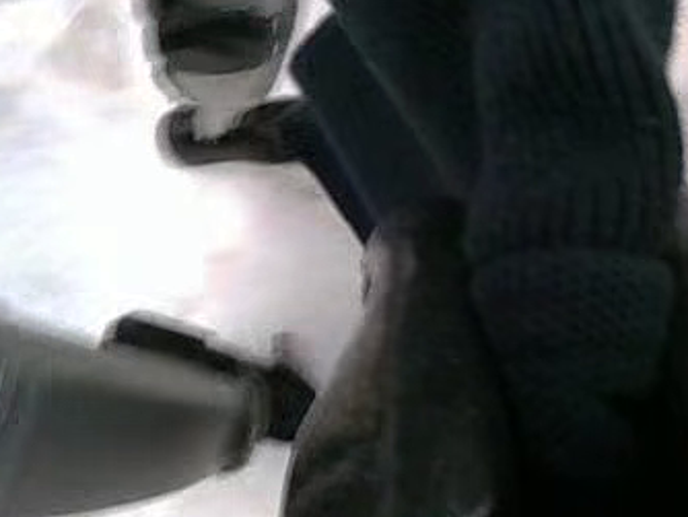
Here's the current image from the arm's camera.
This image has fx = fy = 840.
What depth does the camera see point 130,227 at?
From where the picture was taken, point 130,227 is about 33.2 in away.
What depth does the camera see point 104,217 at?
From where the picture was taken, point 104,217 is about 33.5 in away.
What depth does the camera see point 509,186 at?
From where the picture was taken, point 509,186 is about 2.5 in away.
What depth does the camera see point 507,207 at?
From where the picture was taken, point 507,207 is about 2.5 in away.
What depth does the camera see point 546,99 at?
From where the picture was taken, point 546,99 is about 2.4 in away.
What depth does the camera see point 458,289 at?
From where the picture was taken, point 458,289 is about 2.5 in away.
